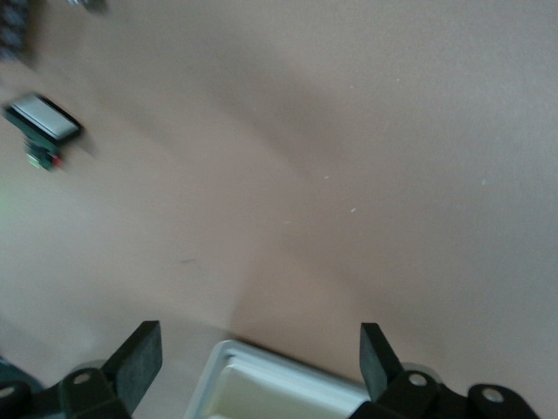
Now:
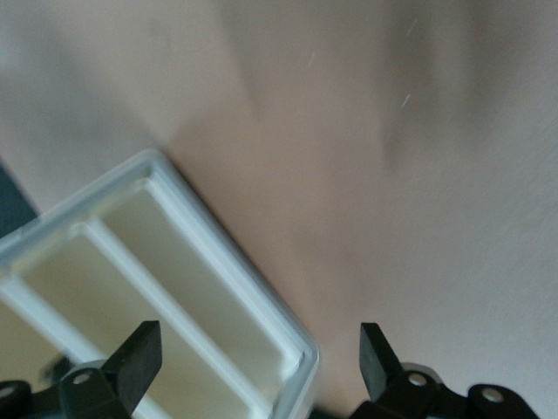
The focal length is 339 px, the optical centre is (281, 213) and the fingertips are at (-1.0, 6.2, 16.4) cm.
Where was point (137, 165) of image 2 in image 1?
[216, 360]
